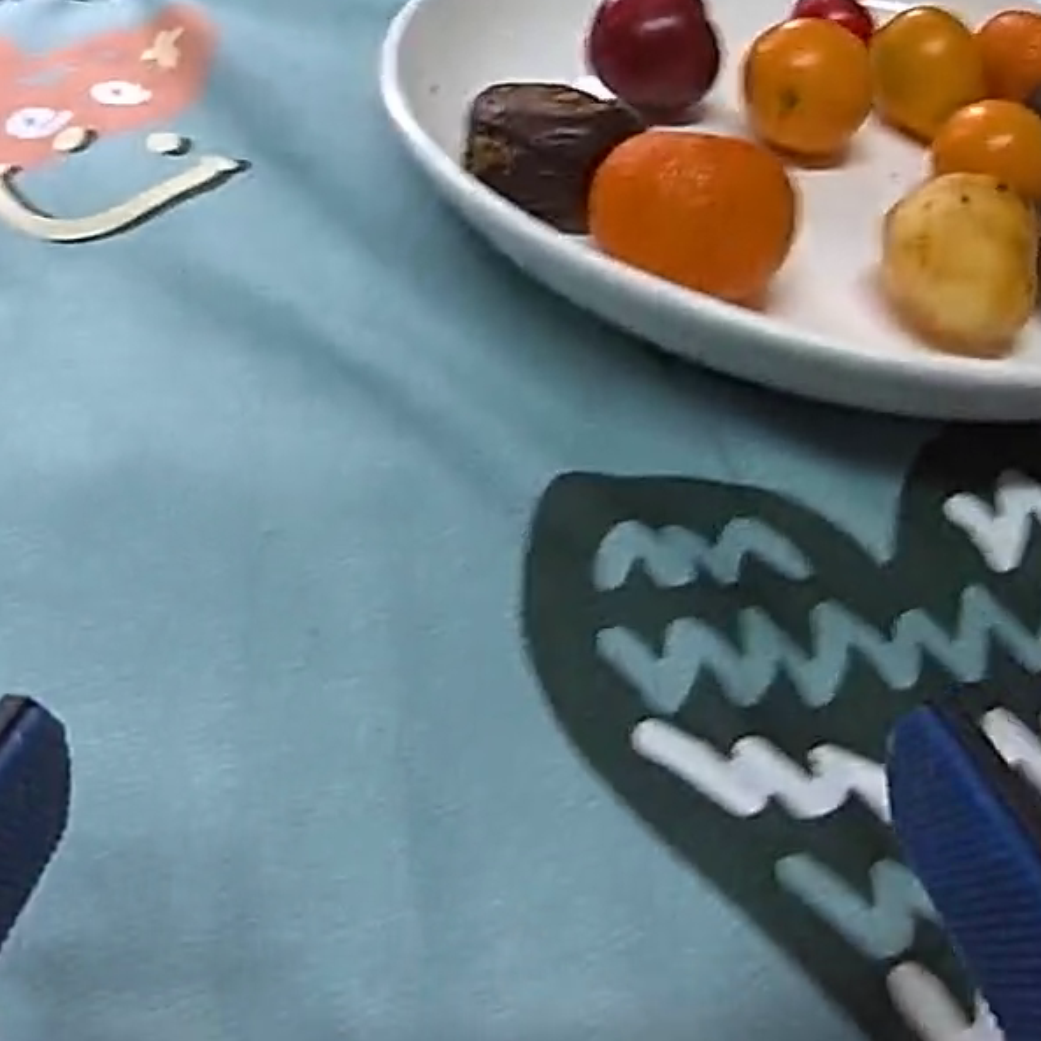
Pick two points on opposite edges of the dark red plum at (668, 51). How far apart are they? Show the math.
True size ≈ 3.8 cm
Edges: (601, 4), (713, 83)
Size in the image = √((713 − 601)² + (83 − 4)²) = 137 px
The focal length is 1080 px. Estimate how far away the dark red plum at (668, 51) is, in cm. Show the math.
Depth = focal length × true size / size in the image = 1080 × 3.8 / 137 = 30.0 cm
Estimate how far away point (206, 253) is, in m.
0.26
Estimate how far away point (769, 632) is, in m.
0.18
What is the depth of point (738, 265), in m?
0.22
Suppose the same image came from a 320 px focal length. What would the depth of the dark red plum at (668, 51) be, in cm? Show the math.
Depth = focal length × true size / size in the image = 320 × 3.8 / 137 = 8.9 cm
